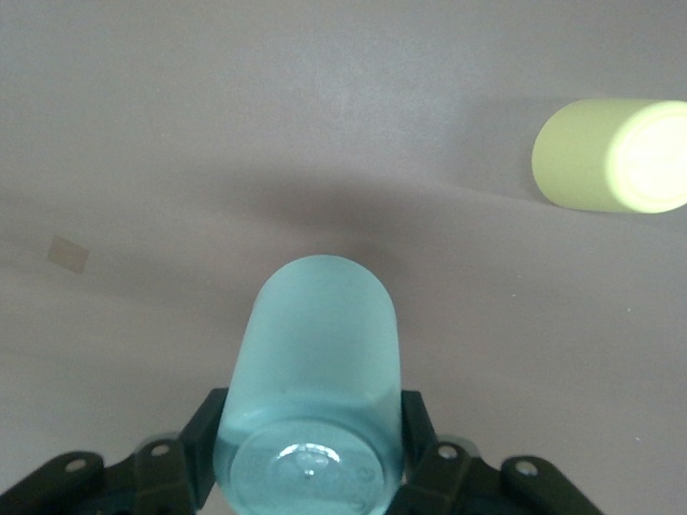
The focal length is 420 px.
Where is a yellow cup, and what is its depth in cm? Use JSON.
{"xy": [607, 155], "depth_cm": 21.7}
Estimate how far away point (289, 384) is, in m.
0.122
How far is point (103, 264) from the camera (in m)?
0.328
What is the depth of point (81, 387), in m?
0.360
